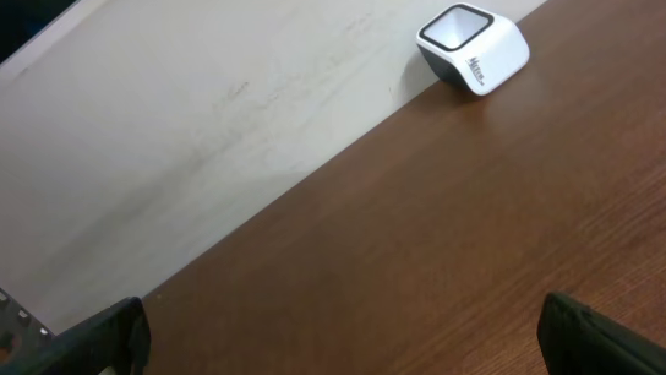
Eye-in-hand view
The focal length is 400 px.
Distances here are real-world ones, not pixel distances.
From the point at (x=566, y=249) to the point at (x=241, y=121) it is 46.9 centimeters.
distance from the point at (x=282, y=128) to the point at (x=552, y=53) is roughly 38.3 centimeters
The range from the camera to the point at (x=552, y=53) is 47.2 centimeters.
